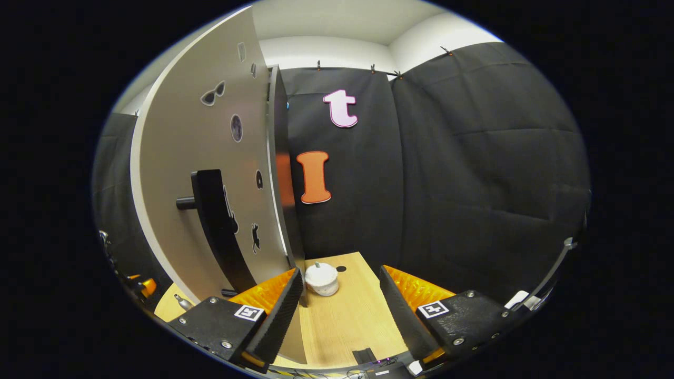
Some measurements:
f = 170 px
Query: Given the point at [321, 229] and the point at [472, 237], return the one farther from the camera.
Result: As for the point at [321, 229] and the point at [472, 237], the farther away is the point at [321, 229].
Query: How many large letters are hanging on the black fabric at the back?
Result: Two
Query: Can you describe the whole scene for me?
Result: A wide fisheye view shows a gripper with orange and black fingers in front of an open grey door covered in stickers, with a dark handle on it. Behind it, black fabric hangs on the walls with a pink letter and an orange letter on it. A white container sits on a light wooden surface below.
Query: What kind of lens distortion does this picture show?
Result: Round fisheye distortion
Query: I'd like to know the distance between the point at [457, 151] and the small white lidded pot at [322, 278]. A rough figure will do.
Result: The actual distance between the point at [457, 151] and the small white lidded pot at [322, 278] is close to 27 cm.
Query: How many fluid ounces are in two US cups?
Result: 16 fluid ounces
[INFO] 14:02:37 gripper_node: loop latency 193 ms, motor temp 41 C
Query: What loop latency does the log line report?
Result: 193 ms
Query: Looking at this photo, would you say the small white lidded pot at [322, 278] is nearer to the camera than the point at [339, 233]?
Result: Yes
